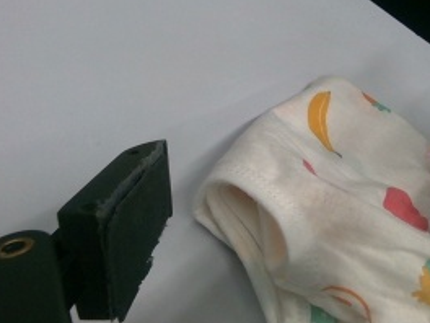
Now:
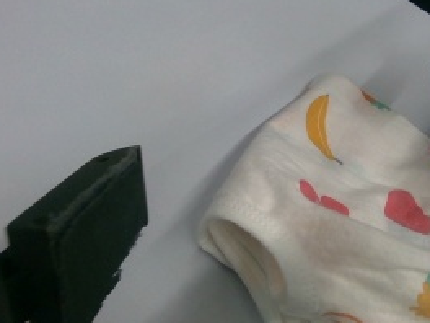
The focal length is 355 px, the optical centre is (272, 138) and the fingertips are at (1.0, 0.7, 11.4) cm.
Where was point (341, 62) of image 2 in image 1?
[341, 67]
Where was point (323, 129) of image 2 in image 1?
[324, 123]
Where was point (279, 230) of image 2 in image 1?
[283, 198]
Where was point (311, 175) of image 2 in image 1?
[313, 160]
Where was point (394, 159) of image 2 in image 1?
[393, 159]
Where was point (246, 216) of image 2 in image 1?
[250, 180]
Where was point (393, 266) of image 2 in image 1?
[395, 247]
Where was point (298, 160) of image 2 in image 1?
[300, 144]
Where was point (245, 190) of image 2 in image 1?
[249, 158]
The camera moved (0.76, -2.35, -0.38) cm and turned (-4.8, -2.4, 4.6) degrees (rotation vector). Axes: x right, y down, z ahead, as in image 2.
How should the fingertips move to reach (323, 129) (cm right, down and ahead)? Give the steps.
Match in image 1: (324, 123)
Lens distortion: small
Corrected for the turn = (324, 123) rotated by (4.8, 2.4, -4.6) degrees = (337, 88)
Disparity in y = 88 - 129 = -41 px
Pixels from centre = 88 - 138 = -50 px
Depth = (focal length * move down - pixels from centre * move ahead) / disparity = (355 * (-2.35) - (-50) * (-0.38)) / (-41) = (-834.25 - 19) / (-41) = -853.25 / (-41) = 20.8 cm
Right of the camera = (x - centre x) * depth / focal length = (323 - 272) * 20.8 / 355 = 3.0 cm
Down from the camera = (y - centre y) * depth / focal length = (129 - 138) * 20.8 / 355 = -0.5 cm
Offset = (right, down, depth) - fingertips = (3.0, -0.5, 20.8) - (1.0, 0.7, 11.4) = (2.0, -1.2, 9.4) cm
Between the fingers? no
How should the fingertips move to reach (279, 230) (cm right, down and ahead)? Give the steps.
Match in image 1: (283, 198)
Lens distortion: small
Corrected for the turn = (283, 198) rotated by (4.8, 2.4, -4.6) degrees = (301, 166)
Disparity in y = 166 - 230 = -64 px
Pixels from centre = 166 - 138 = 28 px
Depth = (focal length * move down - pixels from centre * move ahead) / disparity = (355 * (-2.35) - 28 * (-0.38)) / (-64) = (-834.25 - (-10.64)) / (-64) = -823.61 / (-64) = 12.9 cm
Right of the camera = (x - centre x) * depth / focal length = (279 - 272) * 12.9 / 355 = 0.3 cm
Down from the camera = (y - centre y) * depth / focal length = (230 - 138) * 12.9 / 355 = 3.3 cm
Offset = (right, down, depth) - fingertips = (0.3, 3.3, 12.9) - (1.0, 0.7, 11.4) = (-0.7, 2.6, 1.5) cm
Between the fingers? no
